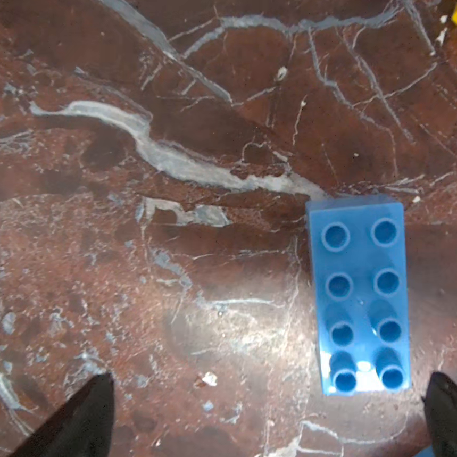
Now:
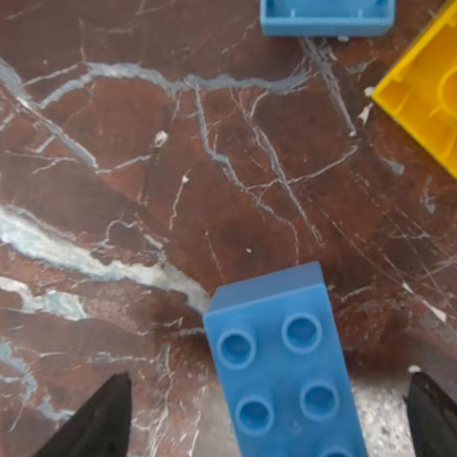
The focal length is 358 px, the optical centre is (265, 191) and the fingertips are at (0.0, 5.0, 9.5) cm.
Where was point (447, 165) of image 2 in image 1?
out of view
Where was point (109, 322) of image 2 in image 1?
[248, 225]
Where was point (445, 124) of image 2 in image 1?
out of view
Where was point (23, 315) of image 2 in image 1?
[177, 228]
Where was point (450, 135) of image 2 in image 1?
out of view
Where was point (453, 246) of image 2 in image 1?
out of view
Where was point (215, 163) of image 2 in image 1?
[326, 88]
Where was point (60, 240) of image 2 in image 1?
[205, 164]
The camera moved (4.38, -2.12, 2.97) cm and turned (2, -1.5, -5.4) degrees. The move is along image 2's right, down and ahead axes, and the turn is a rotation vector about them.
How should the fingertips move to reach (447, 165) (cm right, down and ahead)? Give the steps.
Same point in image 1: out of view, so can't triangulate
Estimated depth ~ 9.0 cm
Right of the camera = (x - centre x) * depth / focal length = (447 - 265) * 9.0 / 358 = 4.6 cm
Down from the camera = (y - centre y) * depth / focal length = (165 - 191) * 9.0 / 358 = -0.7 cm
Offset = (right, down, depth) - fingertips = (4.6, -0.7, 9.0) - (0.0, 5.0, 9.5) = (4.6, -5.7, -0.5) cm
Would the fingertips close on that exact spot? no
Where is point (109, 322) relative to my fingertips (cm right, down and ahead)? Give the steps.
Same point in image 1: (248, 225)
Lens distortion: small
Without the rotation = (248, 225) rotated by (-2, 1.5, 5.4) degrees = (254, 236)
Shift in x = 254 - 109 = 145 px
Pixels from centre = 254 - 265 = -11 px
Depth = (focal length * move right - pixels from centre * move ahead) / shift = (358 * 4.38 - (-11) * 2.97) / 145 = (1568.04 - (-32.67)) / 145 = 1600.71 / 145 = 11.0 cm
Right of the camera ~ -4.8 cm
Down from the camera ~ 3.8 cm
Offset = (right, down, depth) - fingertips = (-4.8, 3.8, 11.0) - (0.0, 5.0, 9.5) = (-4.8, -1.2, 1.5) cm
Would the fingertips close on that exact spot? no
